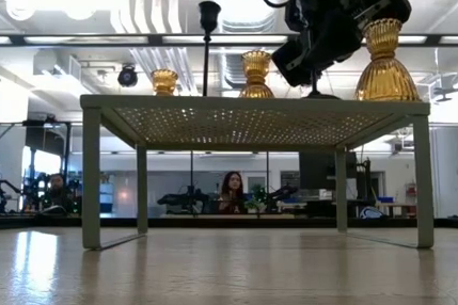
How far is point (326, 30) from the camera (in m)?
0.426
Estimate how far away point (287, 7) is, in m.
0.547
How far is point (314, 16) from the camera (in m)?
0.475
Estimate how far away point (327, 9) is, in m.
0.460
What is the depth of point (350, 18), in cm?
42.9
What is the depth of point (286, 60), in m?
0.527
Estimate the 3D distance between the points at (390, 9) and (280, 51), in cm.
15.1
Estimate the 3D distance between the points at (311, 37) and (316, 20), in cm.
5.2
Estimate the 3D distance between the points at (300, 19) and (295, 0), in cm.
8.8
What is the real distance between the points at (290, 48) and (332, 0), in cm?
8.6
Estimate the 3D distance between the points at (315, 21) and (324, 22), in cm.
5.8
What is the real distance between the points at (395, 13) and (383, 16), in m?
0.013
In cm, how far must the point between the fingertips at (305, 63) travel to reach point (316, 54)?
1.7
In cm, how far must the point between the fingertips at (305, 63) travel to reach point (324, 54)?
2.7
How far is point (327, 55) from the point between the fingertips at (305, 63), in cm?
3.1
